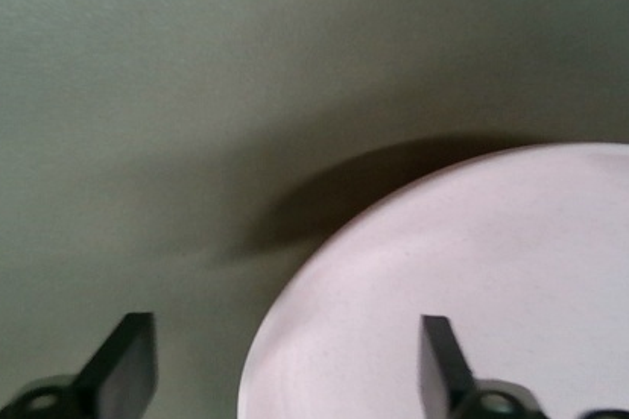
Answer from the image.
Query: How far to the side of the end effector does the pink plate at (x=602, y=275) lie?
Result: Right by 110 mm
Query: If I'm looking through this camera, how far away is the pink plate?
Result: 210 mm
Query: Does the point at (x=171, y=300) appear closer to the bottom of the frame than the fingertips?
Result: No
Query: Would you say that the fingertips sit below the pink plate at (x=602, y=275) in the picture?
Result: Yes
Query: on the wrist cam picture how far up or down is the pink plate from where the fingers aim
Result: Up by 9 mm
